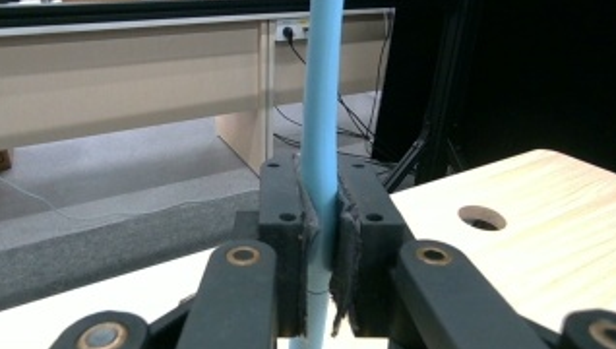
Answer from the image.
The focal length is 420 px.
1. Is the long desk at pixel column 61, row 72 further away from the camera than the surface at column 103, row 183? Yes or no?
No.
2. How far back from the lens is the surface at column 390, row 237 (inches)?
It's 3.2 inches away.
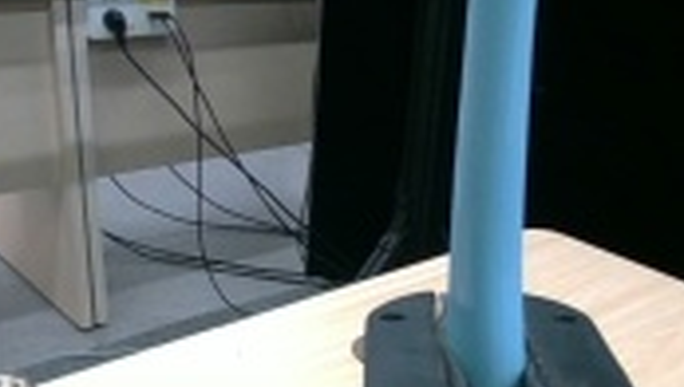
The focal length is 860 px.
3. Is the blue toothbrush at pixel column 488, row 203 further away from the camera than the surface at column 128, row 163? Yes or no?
No.
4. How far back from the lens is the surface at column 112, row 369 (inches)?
It's 18.8 inches away.
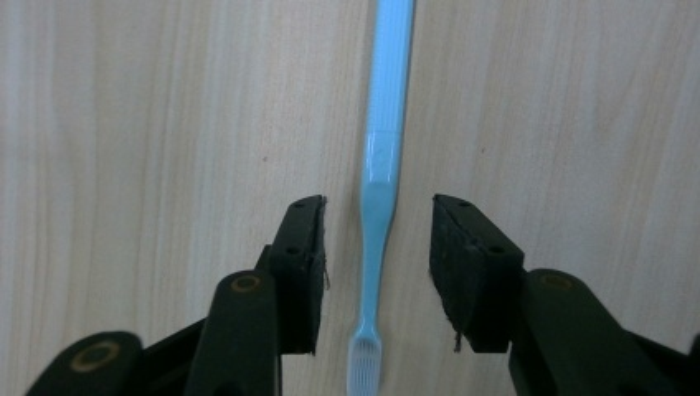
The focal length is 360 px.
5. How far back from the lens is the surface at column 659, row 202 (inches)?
It's 5.0 inches away.
